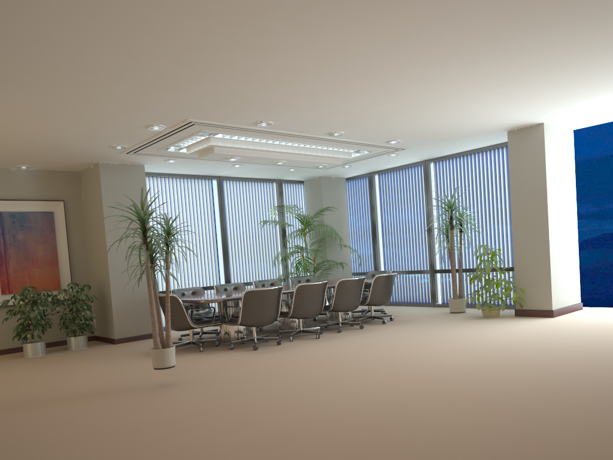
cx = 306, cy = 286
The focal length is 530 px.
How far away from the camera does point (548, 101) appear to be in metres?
6.94

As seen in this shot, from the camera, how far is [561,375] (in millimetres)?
4763

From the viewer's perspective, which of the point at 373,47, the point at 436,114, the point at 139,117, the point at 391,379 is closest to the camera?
the point at 373,47

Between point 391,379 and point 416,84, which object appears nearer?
point 391,379

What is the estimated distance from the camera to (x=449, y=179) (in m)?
10.7

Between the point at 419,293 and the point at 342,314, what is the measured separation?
2.63 metres

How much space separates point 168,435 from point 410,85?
4430mm

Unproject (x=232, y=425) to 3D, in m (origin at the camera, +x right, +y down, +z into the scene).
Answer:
(-0.56, 1.06, 4.00)

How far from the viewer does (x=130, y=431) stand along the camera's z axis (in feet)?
13.2

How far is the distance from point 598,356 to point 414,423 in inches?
110

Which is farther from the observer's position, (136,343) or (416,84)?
(136,343)

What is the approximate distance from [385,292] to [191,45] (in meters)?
5.59

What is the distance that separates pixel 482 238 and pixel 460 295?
129cm

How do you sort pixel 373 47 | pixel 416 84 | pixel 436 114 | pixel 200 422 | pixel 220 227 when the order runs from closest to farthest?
pixel 200 422 < pixel 373 47 < pixel 416 84 < pixel 436 114 < pixel 220 227

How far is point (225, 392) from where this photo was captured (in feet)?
16.5

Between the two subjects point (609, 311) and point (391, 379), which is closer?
point (391, 379)

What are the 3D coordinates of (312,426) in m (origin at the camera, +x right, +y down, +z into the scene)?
(0.05, 1.02, 3.85)

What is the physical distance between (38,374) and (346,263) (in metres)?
7.48

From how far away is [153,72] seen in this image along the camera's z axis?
16.1 feet

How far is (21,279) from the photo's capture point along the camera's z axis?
8767 millimetres

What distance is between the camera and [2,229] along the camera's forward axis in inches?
338

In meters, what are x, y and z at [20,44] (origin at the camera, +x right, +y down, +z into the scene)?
(-2.23, -1.88, 4.12)

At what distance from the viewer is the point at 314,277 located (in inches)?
424
